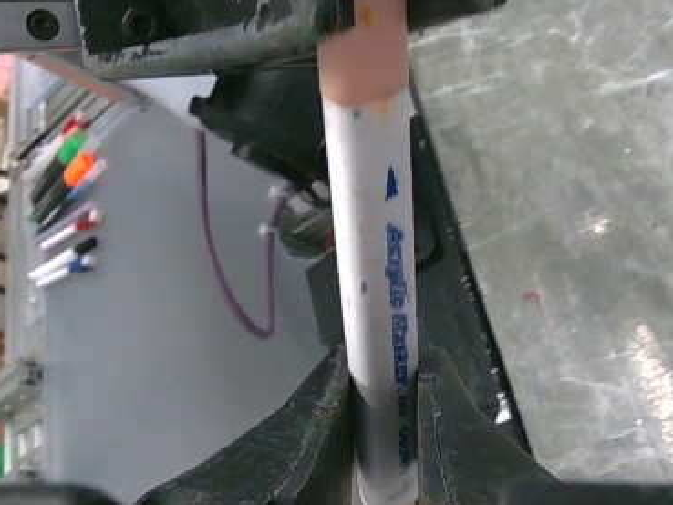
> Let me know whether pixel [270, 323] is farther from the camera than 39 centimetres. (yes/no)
yes
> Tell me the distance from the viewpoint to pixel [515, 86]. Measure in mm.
479 millimetres
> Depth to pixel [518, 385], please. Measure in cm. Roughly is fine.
42 centimetres
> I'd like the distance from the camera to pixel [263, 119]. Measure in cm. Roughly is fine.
42 centimetres
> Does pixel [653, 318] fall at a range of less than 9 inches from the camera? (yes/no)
no
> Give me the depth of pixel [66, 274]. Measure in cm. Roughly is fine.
80 centimetres
